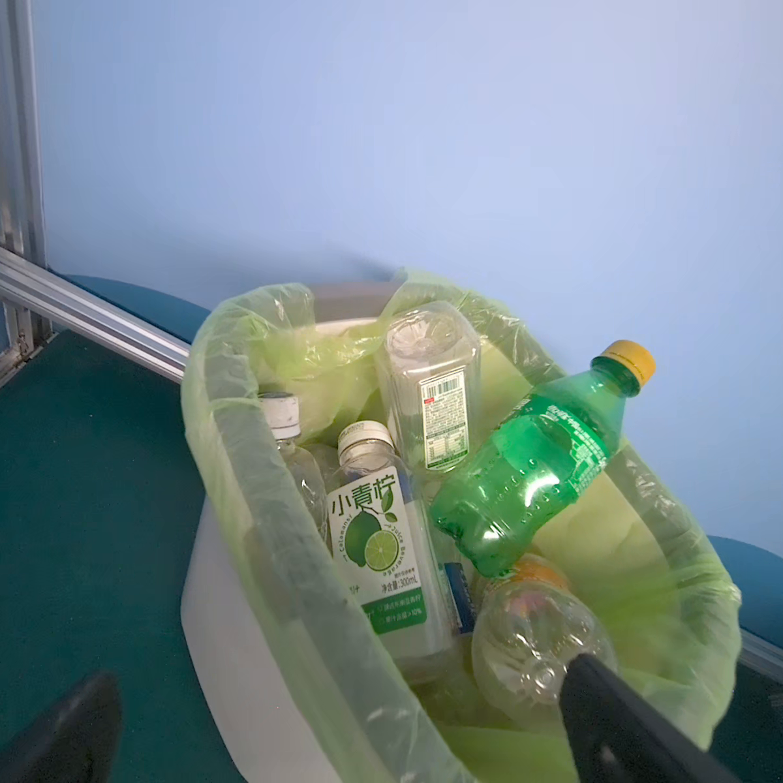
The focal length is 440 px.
Would the green bottle at (522,475) be left of centre in a horizontally flipped copy of this image?
=> Yes.
Is the list [the green bottle at (522,475), the lime-label bottle at (377,542)] already sorted by image x from smallest to largest, with x growing rightward?
=> No.
